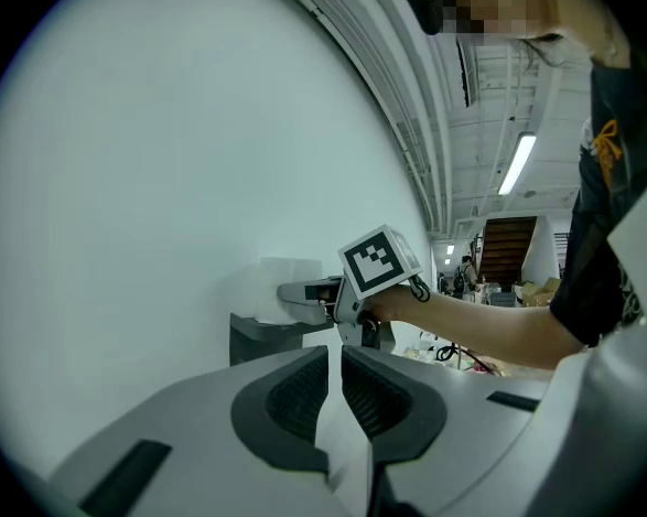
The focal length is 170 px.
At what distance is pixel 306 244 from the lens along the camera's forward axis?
1.327 ft

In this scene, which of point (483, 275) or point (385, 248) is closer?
point (385, 248)

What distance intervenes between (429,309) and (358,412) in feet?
0.494

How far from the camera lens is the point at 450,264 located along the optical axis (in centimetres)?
484.1

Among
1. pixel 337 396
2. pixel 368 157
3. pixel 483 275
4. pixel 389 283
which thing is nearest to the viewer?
pixel 389 283

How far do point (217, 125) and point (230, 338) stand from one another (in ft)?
1.224

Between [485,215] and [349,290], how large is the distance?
4166 mm

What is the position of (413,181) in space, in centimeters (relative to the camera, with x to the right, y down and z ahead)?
(128.7, -112.3, 208.5)

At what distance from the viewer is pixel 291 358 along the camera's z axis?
0.293 ft

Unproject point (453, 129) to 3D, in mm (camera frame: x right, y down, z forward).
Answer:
(1435, -1471, 1284)

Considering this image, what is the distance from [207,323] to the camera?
0.714 feet

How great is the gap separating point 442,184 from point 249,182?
2.603 metres

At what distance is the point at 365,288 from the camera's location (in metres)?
0.162

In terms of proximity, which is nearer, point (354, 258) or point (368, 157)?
point (354, 258)

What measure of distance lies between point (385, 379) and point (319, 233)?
402 mm

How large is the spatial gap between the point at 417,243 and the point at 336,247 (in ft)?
5.915

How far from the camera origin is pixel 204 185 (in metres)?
0.221

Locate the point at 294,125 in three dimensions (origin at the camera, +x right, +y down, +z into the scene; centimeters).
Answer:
(-8.0, -35.8, 37.8)

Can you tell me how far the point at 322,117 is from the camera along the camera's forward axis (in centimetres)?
47.9

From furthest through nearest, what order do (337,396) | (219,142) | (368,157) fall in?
1. (368,157)
2. (337,396)
3. (219,142)

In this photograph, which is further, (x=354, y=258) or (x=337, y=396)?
(x=337, y=396)

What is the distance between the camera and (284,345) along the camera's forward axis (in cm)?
32.2

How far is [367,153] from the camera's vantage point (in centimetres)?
78.3
